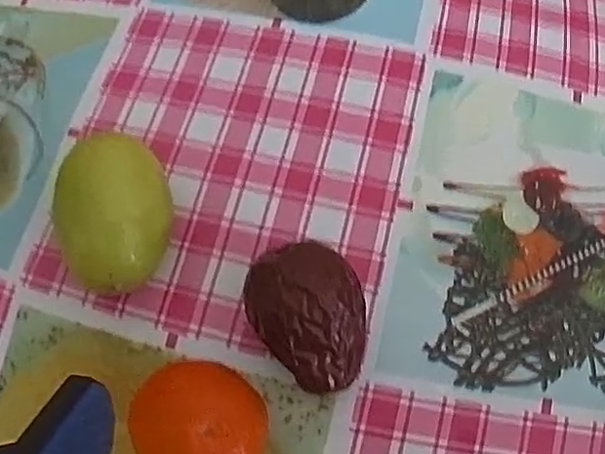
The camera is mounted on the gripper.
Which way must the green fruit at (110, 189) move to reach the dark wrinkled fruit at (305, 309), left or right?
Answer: right
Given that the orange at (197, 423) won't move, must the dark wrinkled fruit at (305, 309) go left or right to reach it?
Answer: left
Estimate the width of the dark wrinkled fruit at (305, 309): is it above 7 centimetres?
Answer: No
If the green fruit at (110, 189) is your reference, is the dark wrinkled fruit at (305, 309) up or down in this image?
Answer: down
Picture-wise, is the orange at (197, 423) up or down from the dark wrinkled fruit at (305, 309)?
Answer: down
